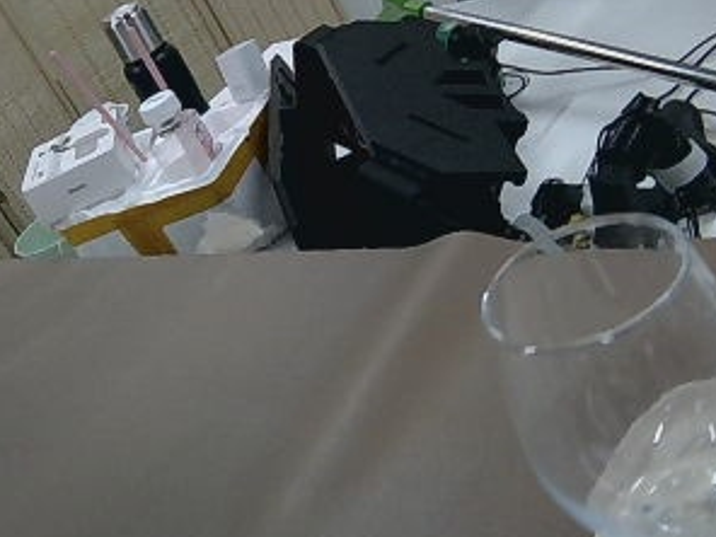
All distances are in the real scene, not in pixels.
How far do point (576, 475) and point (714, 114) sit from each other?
718mm

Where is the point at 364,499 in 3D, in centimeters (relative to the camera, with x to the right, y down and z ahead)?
(0.3, 12.4, 61.2)

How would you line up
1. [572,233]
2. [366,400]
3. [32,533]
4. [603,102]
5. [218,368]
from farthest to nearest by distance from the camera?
[603,102], [218,368], [32,533], [366,400], [572,233]

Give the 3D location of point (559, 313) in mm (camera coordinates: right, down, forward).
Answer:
(63, 14, 354)

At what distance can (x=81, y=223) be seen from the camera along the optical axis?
115.7 cm

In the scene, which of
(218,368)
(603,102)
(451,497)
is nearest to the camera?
(451,497)

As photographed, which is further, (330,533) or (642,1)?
(642,1)

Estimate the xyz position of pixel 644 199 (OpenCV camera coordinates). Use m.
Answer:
(0.201, -0.049, 0.793)

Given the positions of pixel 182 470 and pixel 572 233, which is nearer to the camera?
pixel 572 233

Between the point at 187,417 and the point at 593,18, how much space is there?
0.76m

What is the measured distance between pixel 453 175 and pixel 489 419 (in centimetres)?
29.4

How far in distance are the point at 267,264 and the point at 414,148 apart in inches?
5.90

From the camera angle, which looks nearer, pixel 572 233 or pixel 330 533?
pixel 572 233

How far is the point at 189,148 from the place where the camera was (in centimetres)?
114.5

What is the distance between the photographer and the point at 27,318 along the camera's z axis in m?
1.04

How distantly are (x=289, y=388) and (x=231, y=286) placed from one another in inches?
7.11

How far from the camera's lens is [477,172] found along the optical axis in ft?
2.87

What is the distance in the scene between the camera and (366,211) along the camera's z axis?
2.927 feet

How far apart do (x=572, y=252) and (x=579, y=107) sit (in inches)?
30.80

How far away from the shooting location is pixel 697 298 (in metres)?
0.32

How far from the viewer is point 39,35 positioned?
2116 millimetres

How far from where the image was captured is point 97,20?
221.5 centimetres

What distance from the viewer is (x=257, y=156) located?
3.756 feet
